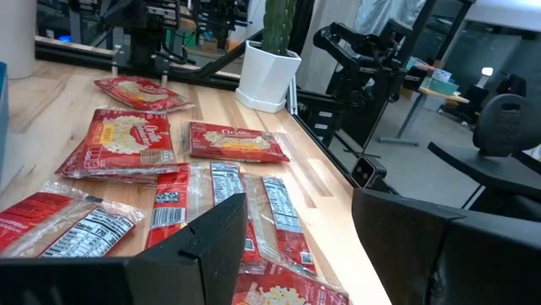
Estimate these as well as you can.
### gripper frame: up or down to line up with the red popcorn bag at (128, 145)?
down

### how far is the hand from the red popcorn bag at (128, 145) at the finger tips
31.5 centimeters

